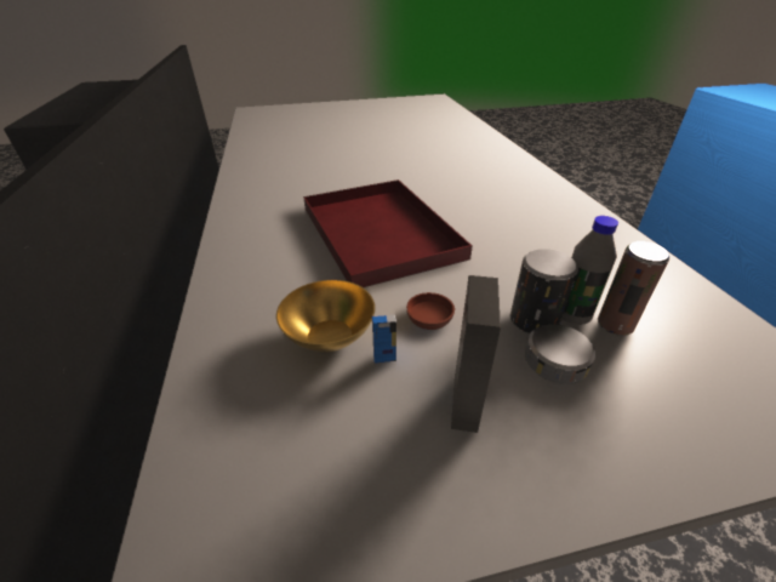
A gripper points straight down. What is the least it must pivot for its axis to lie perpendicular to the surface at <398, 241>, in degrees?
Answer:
0 degrees
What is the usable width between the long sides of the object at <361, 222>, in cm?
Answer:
22.9 centimetres
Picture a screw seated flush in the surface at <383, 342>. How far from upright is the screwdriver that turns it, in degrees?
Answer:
90 degrees
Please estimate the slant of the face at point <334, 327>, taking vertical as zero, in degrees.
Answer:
90 degrees
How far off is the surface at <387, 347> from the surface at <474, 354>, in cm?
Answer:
17.2 centimetres
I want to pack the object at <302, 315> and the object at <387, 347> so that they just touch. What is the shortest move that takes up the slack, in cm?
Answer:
0.5 centimetres
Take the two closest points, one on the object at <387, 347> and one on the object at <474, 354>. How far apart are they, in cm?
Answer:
8.3 centimetres
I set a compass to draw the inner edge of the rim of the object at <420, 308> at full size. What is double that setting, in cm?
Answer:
6.9 centimetres
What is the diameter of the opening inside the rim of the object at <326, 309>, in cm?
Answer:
13.3 centimetres
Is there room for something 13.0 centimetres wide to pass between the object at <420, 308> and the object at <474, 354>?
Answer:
no
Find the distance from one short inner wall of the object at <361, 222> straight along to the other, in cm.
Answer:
32.4 centimetres
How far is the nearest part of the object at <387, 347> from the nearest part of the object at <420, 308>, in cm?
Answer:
6.1 centimetres
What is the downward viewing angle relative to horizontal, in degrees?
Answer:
38 degrees
